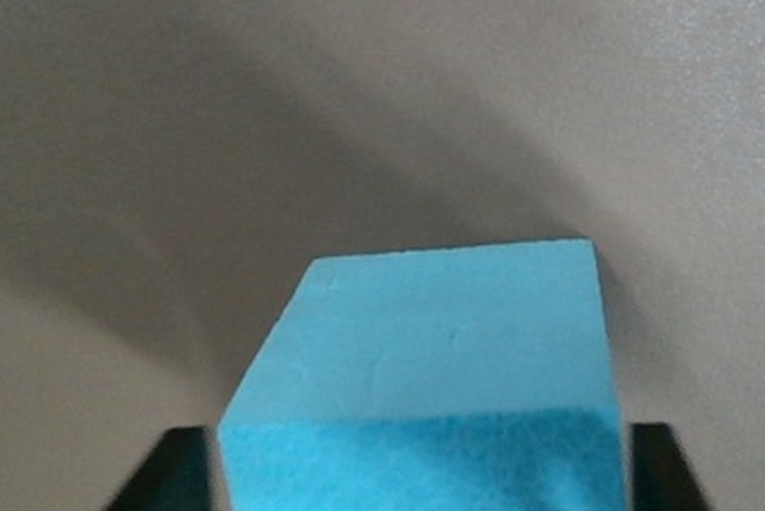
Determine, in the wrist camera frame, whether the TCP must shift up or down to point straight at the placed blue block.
up
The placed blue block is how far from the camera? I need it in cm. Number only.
12.1
